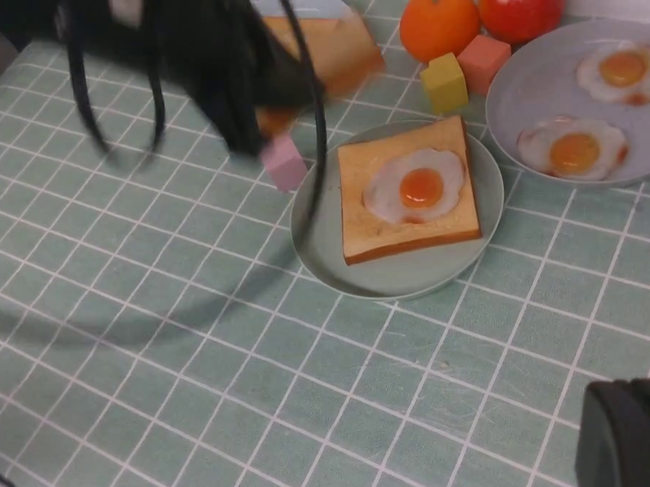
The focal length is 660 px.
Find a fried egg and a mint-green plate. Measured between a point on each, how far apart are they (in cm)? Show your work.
Fried egg: at (420, 186), depth ≈ 56.1 cm
Mint-green plate: at (388, 283), depth ≈ 55.9 cm
Difference in the image plane ≈ 8.8 cm
Depth difference = 56.1 - 55.9 = 0.2 cm
Straight-line distance = √(difference in the image plane² + depth difference²) = √(8.8² + 0.2²) = 8.8 cm
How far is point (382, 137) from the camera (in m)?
0.631
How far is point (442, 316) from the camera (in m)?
0.532
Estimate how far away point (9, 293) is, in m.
0.687
